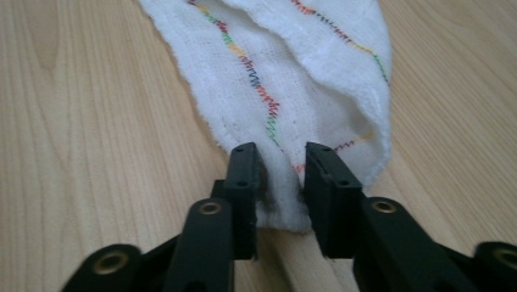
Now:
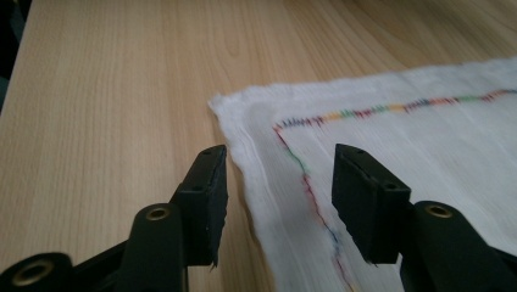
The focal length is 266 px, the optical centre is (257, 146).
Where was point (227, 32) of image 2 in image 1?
out of view
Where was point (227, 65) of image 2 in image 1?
out of view
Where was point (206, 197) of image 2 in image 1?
on the gripper
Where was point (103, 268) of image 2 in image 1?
on the gripper
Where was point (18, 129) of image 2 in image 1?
out of view
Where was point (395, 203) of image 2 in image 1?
on the gripper
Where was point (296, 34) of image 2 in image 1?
out of view
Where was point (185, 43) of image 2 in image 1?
out of view
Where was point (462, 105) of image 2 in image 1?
out of view
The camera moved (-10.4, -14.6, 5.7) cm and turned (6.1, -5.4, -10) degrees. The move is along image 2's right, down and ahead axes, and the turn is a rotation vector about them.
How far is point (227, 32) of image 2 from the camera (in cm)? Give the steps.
Same point in image 1: out of view, so can't triangulate
Estimated depth ≈ 18.0 cm
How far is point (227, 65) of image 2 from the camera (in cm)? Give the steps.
Same point in image 1: out of view, so can't triangulate
Estimated depth ≈ 16.6 cm
